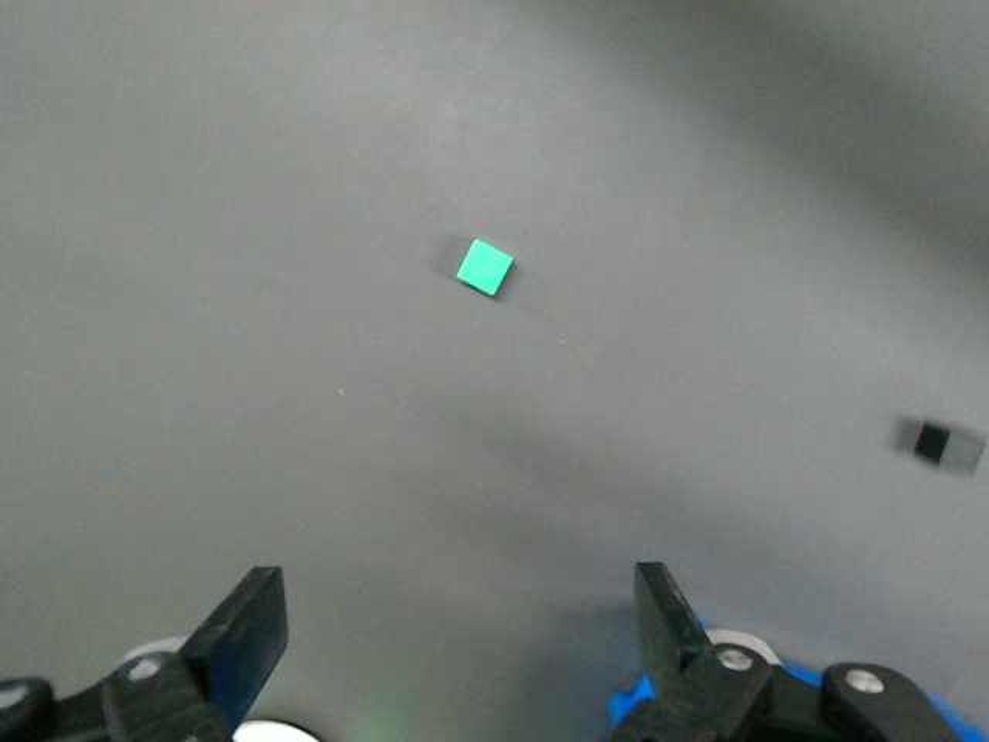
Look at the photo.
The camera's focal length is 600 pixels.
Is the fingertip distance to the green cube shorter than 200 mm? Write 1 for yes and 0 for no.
0
